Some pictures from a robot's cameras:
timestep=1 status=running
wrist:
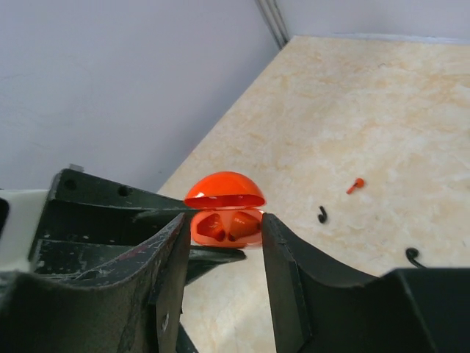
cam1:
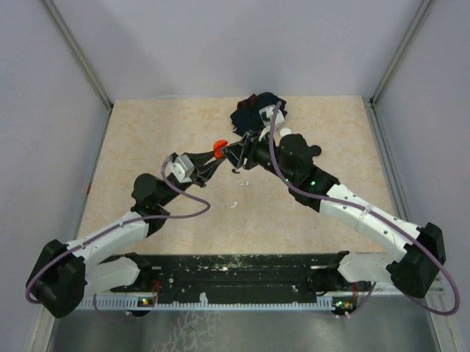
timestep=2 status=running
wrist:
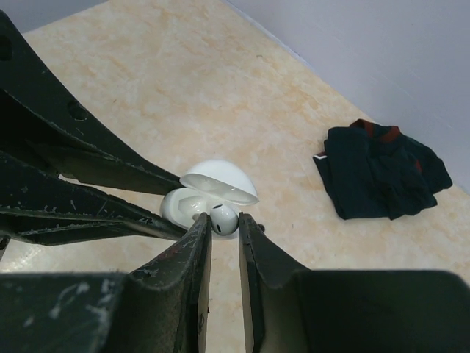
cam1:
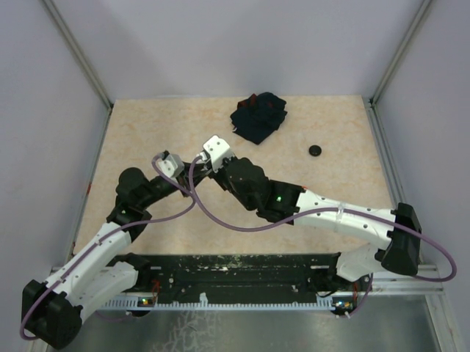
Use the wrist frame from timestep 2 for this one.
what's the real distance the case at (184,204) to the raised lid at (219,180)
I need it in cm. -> about 2 cm
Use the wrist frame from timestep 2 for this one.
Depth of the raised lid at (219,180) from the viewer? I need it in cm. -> about 15 cm
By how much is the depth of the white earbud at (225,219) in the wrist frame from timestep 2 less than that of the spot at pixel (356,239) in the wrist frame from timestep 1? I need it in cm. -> 29 cm
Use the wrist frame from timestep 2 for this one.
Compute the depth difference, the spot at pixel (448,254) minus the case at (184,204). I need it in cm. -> about 38 cm
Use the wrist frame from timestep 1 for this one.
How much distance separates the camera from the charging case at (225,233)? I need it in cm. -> about 16 cm
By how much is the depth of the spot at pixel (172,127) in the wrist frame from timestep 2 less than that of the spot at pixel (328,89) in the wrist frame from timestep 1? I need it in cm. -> 12 cm
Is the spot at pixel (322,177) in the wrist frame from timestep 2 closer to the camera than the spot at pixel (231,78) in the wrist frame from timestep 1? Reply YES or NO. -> YES
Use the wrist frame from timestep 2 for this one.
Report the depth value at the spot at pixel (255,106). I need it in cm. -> about 57 cm
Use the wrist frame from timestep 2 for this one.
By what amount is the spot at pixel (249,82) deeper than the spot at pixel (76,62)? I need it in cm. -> about 8 cm
